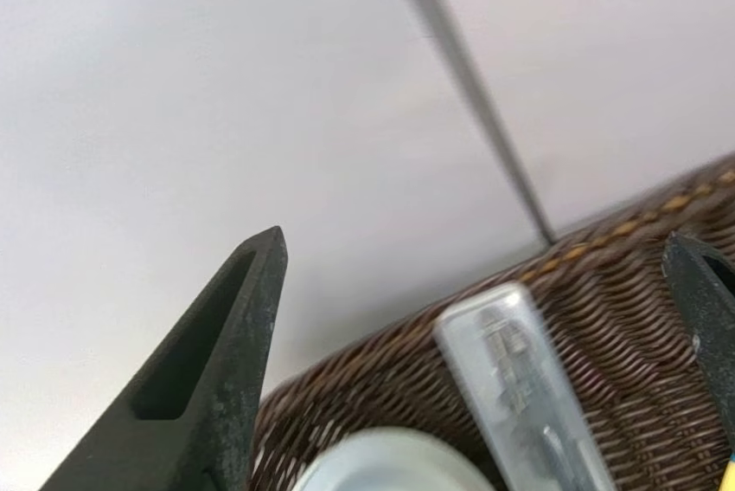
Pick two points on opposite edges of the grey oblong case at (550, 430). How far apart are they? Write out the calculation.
Actual size ≈ 3.8 cm
Edge pixels: (493, 457), (583, 415)
Size in the image = √((583 − 493)² + (457 − 415)²) = 99 px
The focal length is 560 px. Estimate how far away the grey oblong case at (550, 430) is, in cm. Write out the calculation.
Depth = focal length × actual size ÷ size in the image = 560 × 3.8 ÷ 99 = 21.5 cm
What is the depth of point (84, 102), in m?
0.14
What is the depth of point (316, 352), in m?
0.27
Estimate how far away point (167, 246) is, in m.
0.20
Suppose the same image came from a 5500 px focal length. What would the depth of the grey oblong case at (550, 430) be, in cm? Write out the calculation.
Depth = focal length × actual size ÷ size in the image = 5500 × 3.8 ÷ 99 = 211.1 cm
